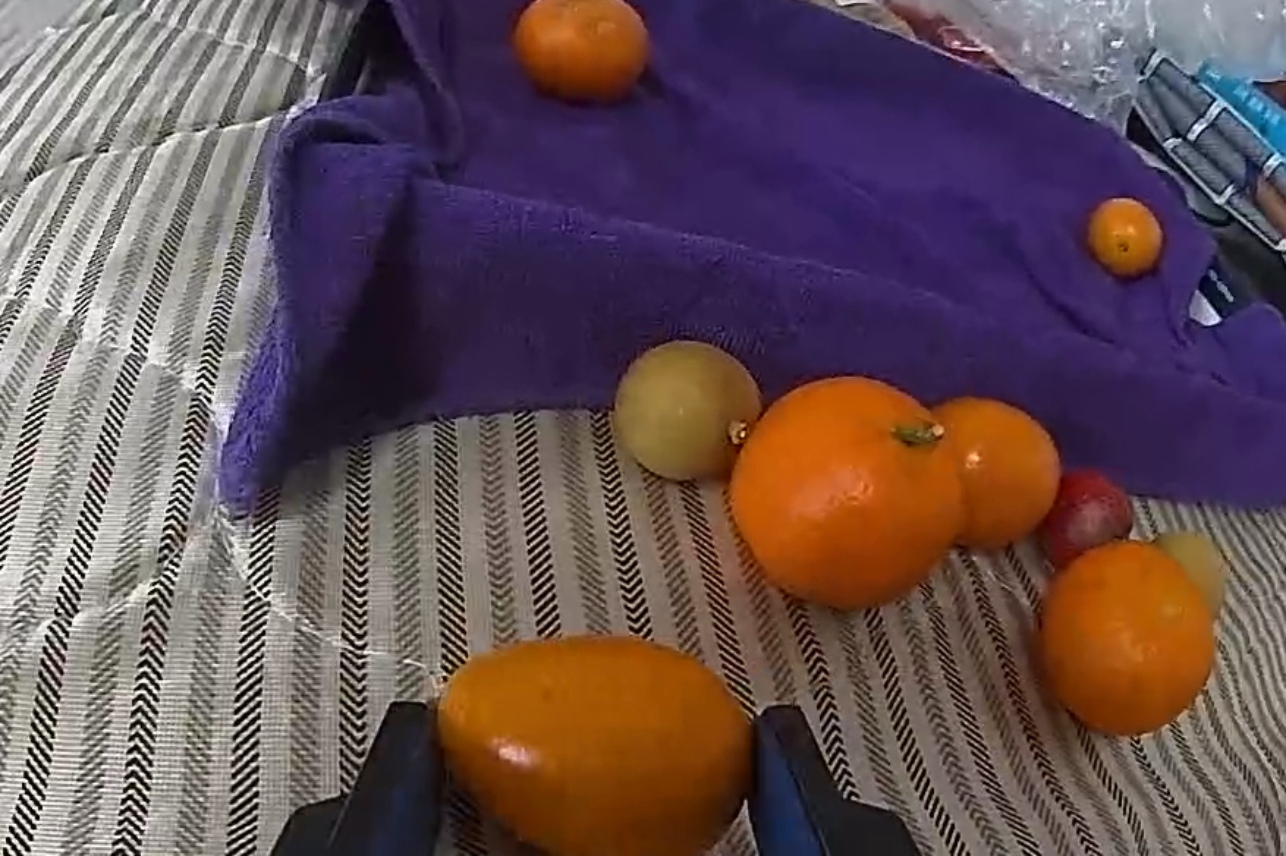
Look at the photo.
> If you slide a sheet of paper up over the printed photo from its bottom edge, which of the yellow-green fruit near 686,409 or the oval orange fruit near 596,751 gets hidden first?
the oval orange fruit
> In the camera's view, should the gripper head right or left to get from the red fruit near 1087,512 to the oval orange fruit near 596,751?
left
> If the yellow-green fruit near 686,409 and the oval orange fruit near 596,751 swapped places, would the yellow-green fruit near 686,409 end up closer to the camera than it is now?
yes
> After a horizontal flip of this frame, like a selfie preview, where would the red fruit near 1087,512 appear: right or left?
left
